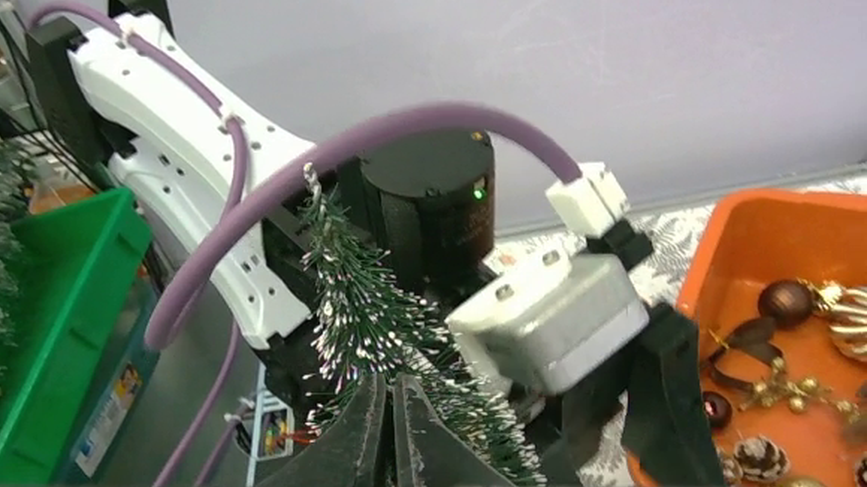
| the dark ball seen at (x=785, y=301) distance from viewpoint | 564 mm. |
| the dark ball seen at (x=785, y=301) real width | 45 mm. |
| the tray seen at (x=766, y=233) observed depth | 596 mm. |
